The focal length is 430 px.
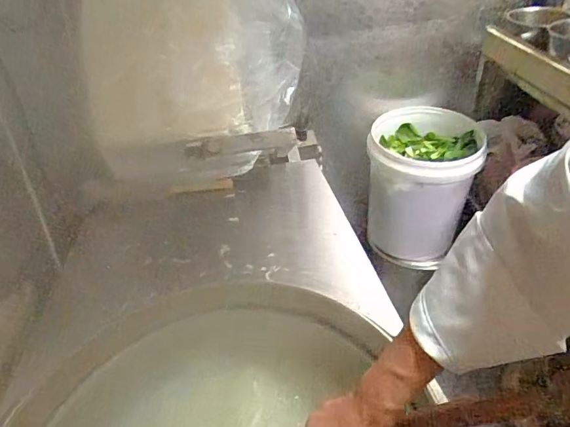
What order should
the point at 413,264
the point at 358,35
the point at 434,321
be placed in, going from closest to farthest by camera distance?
1. the point at 434,321
2. the point at 358,35
3. the point at 413,264

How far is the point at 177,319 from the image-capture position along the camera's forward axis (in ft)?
2.20

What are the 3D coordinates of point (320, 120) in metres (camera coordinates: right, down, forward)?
(0.103, -0.270, 1.255)

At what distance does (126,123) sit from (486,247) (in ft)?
2.25

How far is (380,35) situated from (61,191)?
884mm

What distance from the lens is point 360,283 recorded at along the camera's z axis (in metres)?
0.62

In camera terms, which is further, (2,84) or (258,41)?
(2,84)

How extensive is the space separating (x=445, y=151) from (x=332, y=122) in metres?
0.33

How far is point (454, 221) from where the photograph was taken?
127.4 centimetres

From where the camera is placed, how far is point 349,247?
70.9cm

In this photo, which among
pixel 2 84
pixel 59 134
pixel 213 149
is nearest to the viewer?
pixel 213 149

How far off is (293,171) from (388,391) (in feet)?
2.12

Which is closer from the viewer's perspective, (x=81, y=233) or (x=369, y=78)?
(x=81, y=233)

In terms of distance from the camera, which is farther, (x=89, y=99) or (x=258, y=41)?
(x=89, y=99)

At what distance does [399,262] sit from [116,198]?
869 mm

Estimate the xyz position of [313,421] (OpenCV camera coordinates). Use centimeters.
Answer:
(2.7, 19.7, 41.0)

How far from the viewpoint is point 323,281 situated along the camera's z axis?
2.104 feet

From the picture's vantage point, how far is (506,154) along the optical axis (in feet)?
3.79

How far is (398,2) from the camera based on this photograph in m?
1.13

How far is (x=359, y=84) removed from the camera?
1.25 m

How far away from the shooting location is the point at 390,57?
48.41 inches

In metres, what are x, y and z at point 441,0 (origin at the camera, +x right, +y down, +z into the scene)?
(0.413, -0.562, 1.146)

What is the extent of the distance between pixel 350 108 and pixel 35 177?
837mm
